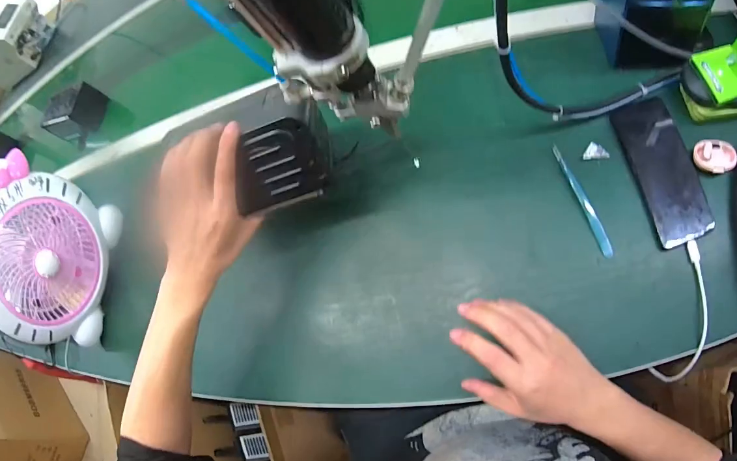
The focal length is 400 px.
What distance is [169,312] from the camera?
0.337 metres

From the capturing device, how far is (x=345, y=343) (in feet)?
1.367

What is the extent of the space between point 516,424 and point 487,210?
0.871ft

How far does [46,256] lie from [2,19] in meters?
1.185

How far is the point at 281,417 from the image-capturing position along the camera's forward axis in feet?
1.914

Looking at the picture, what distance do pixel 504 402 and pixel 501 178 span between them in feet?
0.731

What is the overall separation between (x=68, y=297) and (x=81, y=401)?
1.686 m

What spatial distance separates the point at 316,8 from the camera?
16.5 cm

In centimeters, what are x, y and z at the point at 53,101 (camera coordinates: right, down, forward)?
(-72.4, -27.9, 67.4)

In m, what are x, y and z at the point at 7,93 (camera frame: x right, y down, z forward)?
(-1.541, -0.540, 1.112)

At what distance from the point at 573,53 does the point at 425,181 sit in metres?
0.245

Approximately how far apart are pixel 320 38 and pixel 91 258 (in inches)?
22.14

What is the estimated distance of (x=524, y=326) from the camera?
12.05 inches

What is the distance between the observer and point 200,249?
1.089 ft

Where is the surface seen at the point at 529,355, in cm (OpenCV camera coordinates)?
(12.8, 10.1, 29.1)

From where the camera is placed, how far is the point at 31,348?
559mm

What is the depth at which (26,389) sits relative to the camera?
128.4cm

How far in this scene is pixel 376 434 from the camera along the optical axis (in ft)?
1.638
